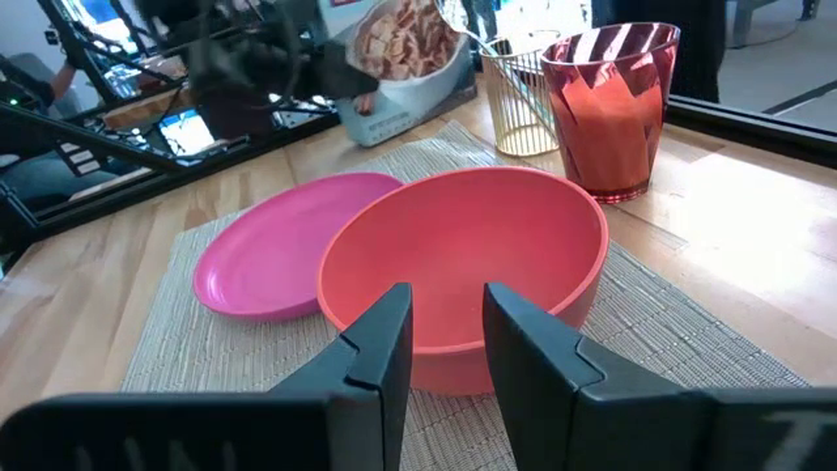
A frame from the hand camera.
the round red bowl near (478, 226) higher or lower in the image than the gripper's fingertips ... higher
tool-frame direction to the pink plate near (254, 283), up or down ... down
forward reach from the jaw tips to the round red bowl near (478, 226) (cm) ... 17.8
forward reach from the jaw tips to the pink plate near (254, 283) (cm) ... 23.5
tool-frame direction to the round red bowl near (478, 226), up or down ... down
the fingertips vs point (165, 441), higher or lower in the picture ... higher
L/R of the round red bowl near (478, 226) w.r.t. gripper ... right
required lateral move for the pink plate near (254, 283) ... left
